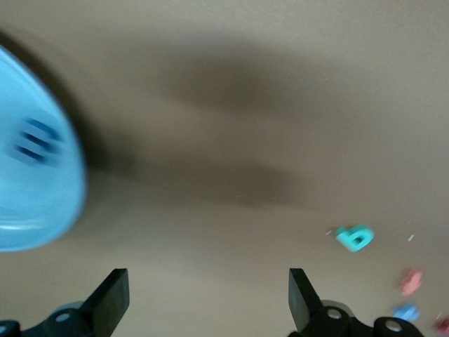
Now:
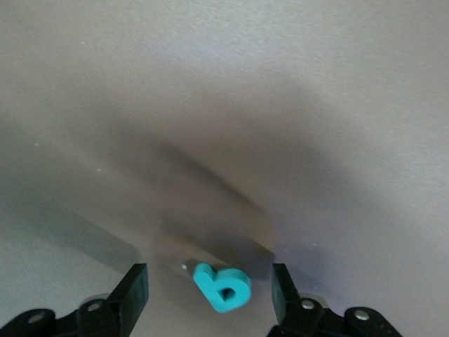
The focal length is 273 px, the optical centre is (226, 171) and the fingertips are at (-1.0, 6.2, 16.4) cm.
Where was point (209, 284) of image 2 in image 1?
[348, 237]
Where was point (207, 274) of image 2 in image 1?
[344, 232]
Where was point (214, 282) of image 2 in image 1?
[350, 236]
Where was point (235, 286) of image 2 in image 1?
[364, 234]
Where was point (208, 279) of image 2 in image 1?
[347, 235]
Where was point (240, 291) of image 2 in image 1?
[366, 236]
